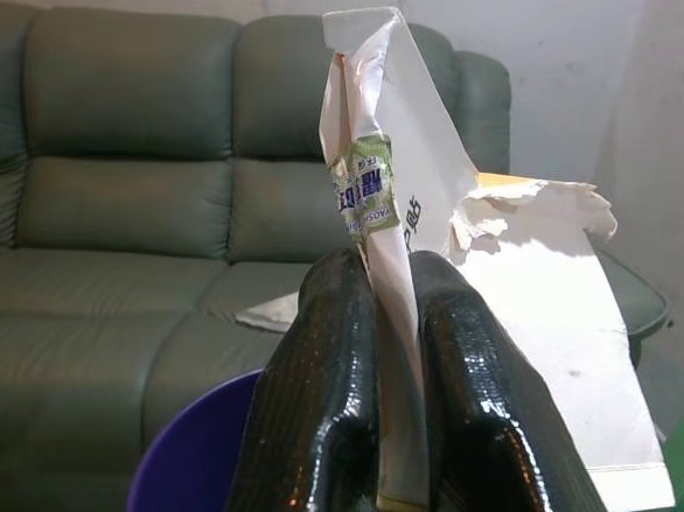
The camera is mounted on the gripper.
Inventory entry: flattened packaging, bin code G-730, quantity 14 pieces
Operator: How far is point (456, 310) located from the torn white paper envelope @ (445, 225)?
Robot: 3.6 inches
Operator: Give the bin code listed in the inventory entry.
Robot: G-730
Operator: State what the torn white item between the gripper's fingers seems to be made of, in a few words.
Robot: Paper or thin cardboard
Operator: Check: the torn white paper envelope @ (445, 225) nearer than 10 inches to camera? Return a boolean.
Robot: True
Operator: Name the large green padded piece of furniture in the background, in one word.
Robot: Sofa
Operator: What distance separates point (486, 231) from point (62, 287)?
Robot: 38.3 inches
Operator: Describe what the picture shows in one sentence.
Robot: A black two-fingered gripper holds a torn, mostly white piece of packaging above a purple container, with a green sofa against a pale wall behind.
